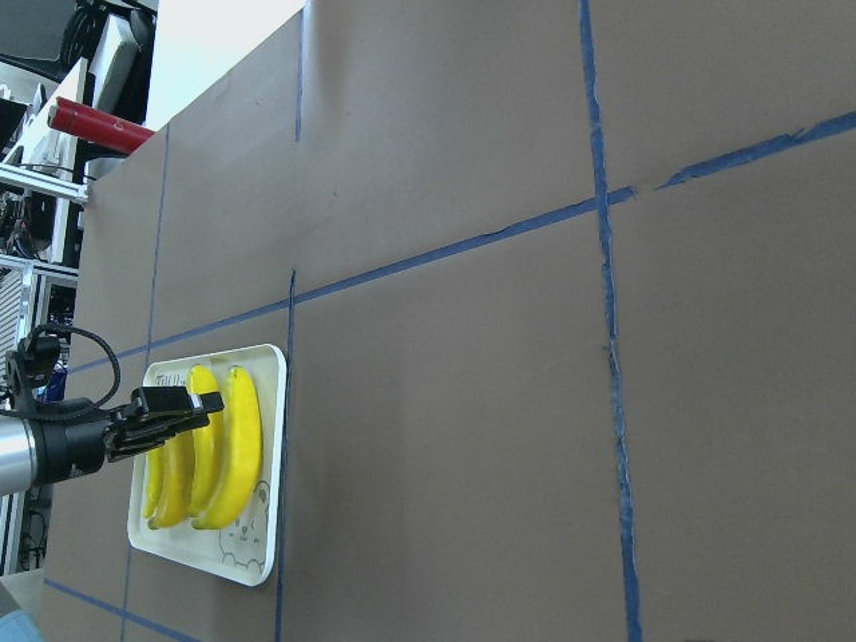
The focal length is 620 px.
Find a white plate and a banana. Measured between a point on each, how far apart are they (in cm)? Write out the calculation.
White plate: pixel (238, 551), depth ≈ 71.6 cm
Banana: pixel (242, 421), depth ≈ 70.7 cm
Difference across the image ≈ 15.2 cm
Depth difference = 71.6 − 70.7 = 0.9 cm
Straight-line distance = √(difference across the image² + depth difference²) = √(15.2² + 0.9²) = 15.2 cm
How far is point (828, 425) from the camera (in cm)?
33.4
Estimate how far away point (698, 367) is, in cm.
38.7
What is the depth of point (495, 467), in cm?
48.4
